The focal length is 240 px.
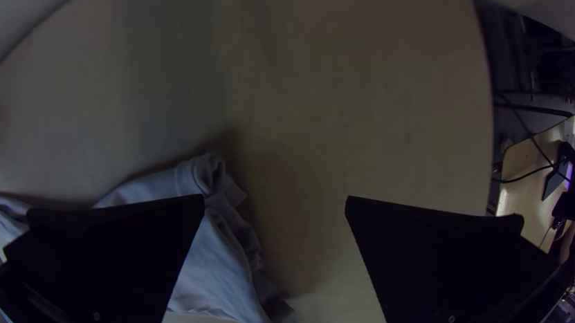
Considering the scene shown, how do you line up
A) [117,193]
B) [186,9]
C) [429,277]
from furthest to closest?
[117,193] → [186,9] → [429,277]

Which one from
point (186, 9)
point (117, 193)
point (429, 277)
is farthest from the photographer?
point (117, 193)

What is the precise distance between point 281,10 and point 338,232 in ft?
0.71

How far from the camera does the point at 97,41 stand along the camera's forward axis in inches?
6.49

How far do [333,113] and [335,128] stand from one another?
1.3 cm

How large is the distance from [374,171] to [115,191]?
26.3cm

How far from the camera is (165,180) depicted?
0.19m

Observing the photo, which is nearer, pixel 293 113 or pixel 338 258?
pixel 293 113

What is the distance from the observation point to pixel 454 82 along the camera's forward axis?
0.652 feet

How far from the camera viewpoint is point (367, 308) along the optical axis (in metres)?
0.27

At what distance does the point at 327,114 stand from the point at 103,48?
23.6 cm

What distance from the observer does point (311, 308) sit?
0.850 ft

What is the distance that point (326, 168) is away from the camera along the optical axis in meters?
0.21

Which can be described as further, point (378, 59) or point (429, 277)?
point (378, 59)

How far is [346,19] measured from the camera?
18.0 centimetres

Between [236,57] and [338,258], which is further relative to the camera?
[338,258]

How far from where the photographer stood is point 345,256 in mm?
239

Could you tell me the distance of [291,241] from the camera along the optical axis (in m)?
0.23

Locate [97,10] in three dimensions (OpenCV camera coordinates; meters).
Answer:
(-0.206, -0.160, 0.155)

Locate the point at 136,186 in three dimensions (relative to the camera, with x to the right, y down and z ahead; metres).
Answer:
(-0.146, 0.027, 0.199)

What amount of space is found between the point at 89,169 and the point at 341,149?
0.882ft

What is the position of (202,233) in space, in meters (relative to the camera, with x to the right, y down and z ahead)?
(-0.065, 0.057, 0.171)

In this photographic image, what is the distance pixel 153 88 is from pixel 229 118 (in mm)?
78
